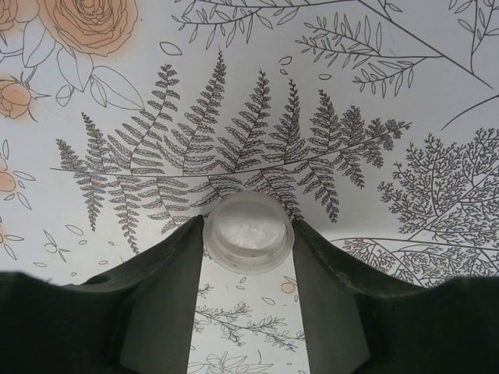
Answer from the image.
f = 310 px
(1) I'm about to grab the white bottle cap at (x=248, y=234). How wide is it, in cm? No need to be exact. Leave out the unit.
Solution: 4
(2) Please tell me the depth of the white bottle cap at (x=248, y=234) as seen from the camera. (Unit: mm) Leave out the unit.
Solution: 143
